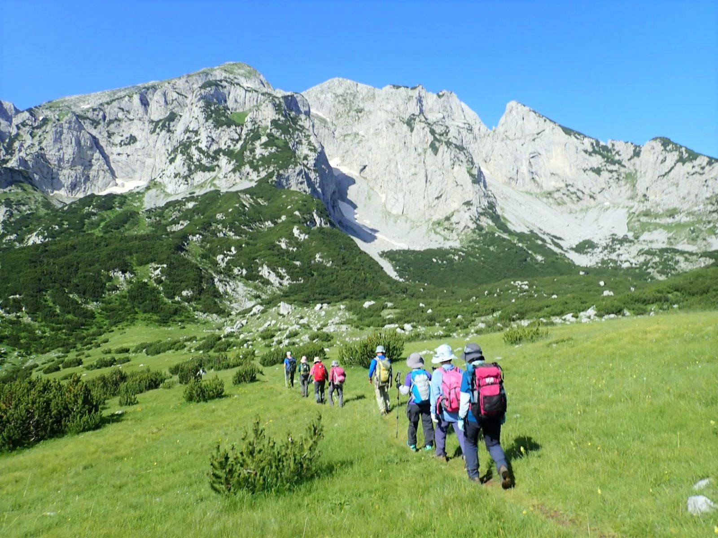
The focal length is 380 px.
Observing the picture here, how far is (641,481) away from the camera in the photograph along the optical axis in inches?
241

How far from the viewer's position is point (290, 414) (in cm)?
1620

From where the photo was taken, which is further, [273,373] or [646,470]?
[273,373]

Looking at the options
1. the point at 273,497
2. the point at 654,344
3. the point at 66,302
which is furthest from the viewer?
the point at 66,302

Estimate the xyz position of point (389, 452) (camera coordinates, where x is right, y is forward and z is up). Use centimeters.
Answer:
(79, 976, -471)

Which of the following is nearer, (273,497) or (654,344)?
(273,497)

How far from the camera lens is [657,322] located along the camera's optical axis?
2150cm

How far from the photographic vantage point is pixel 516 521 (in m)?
5.58

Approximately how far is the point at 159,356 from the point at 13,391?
29.0 m

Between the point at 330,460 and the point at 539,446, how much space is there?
15.9 ft

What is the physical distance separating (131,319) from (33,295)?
22119 millimetres

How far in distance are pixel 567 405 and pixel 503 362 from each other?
7832 millimetres

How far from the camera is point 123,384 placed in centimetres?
2742

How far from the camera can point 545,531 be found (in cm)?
520

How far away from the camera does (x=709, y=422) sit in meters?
7.55

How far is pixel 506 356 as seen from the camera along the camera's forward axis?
64.7ft

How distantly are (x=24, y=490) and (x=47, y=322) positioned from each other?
78066mm

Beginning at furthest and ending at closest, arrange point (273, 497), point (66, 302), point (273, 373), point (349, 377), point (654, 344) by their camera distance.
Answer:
point (66, 302) → point (273, 373) → point (349, 377) → point (654, 344) → point (273, 497)

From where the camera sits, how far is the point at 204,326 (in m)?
73.4

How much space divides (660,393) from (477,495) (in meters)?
6.44

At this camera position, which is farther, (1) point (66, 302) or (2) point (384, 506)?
(1) point (66, 302)

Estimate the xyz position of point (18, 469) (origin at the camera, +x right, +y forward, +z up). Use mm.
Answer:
(-11024, 12289, -6504)

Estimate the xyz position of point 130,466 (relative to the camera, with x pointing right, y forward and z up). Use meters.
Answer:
(-6.91, 11.46, -5.98)
